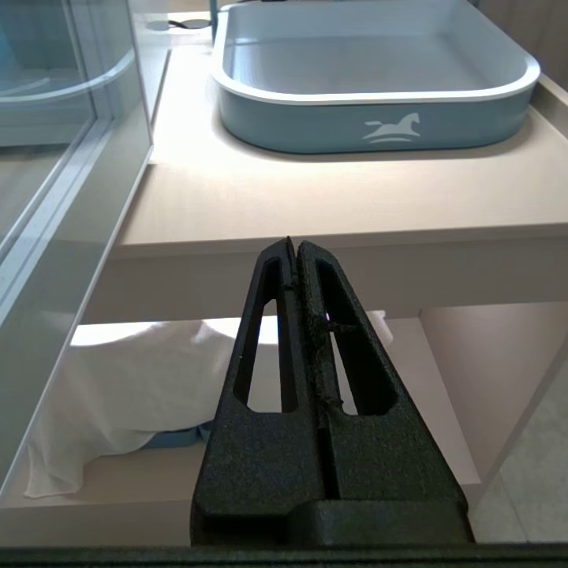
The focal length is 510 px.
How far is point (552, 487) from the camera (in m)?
1.170
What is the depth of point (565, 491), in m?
1.161
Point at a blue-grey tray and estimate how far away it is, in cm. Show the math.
Pixel: (378, 117)
Edge pixels: (211, 77), (537, 77)
Size in pixels = 537 - 211 = 326 px
Physical size ≈ 32.7 cm
Depth = focal length · physical size / size in pixels = 510 · 32.7 / 326 = 51.2 cm
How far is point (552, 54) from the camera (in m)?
1.010
